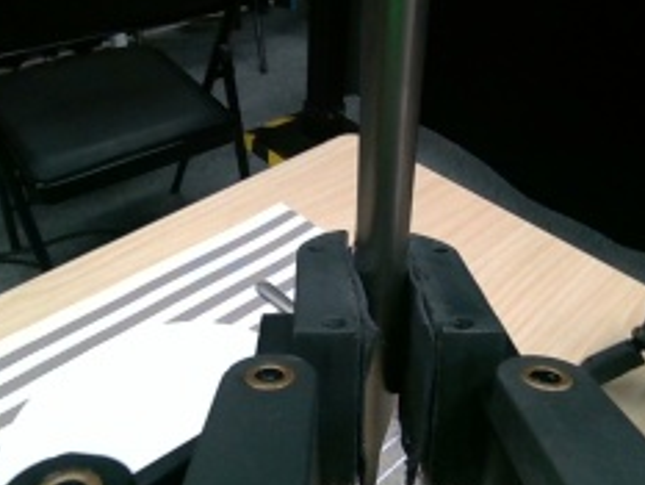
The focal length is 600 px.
Any idea how far the surface at (483, 392) is from the surface at (286, 6)? A rough figure will do.

approx. 257cm

From where this photo was taken, how far away is the surface at (53, 386)? A rough figure will do.

approx. 38cm

What's the spatial distance between the surface at (167, 51) and the surface at (571, 347)? A rough figure will do.

approx. 216cm

I'd like to know the distance between the surface at (150, 253) and the surface at (53, 386). A rough figure will do.

approx. 15cm

How much distance separates the camera from the surface at (167, 51)? A rough figure will do.

approx. 228cm

Can you tell how far the surface at (571, 347) is from the camera? A rough figure will do.

approx. 43cm

Give me the range from the camera to the surface at (483, 392). A rough figure will do.

approx. 8cm

